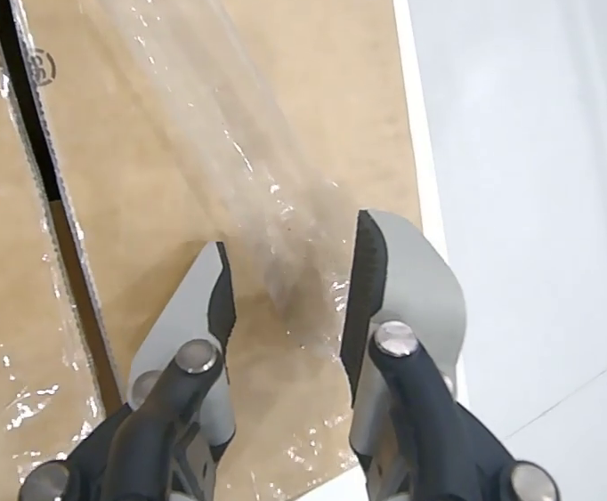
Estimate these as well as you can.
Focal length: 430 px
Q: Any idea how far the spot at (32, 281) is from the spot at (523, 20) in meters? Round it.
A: 1.31
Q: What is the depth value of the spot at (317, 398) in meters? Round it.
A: 0.14
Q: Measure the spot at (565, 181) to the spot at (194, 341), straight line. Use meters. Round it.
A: 1.35
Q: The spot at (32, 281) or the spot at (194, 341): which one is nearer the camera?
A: spot at (194, 341)
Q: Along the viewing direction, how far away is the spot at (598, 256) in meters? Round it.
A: 1.27
